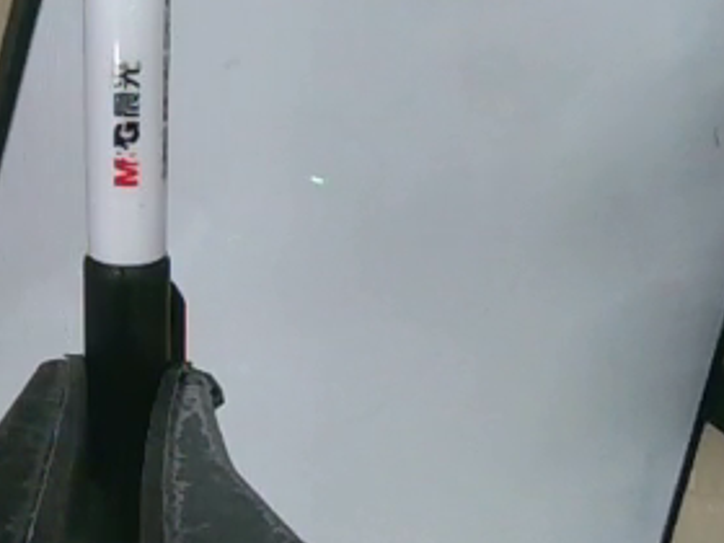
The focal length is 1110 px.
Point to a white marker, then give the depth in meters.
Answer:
[125,40], 0.122 meters

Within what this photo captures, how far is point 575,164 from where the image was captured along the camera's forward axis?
38.4 centimetres

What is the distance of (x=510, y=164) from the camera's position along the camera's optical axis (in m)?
0.373

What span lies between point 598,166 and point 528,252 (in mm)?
37

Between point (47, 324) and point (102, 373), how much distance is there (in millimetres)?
239

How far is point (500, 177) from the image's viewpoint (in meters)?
0.374

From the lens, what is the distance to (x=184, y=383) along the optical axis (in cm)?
13.0

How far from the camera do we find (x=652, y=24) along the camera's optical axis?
1.237 feet

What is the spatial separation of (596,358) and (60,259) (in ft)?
0.631

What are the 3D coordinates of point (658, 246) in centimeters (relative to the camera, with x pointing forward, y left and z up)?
(41.1, -10.1, 0.9)

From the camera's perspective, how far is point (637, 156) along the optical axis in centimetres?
39.4

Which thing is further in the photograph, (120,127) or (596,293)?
(596,293)

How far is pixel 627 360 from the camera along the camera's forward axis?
42.3cm

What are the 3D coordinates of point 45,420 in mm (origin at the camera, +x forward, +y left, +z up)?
(115, 34, -16)

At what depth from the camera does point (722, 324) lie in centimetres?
43.7

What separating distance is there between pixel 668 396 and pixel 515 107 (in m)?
0.139
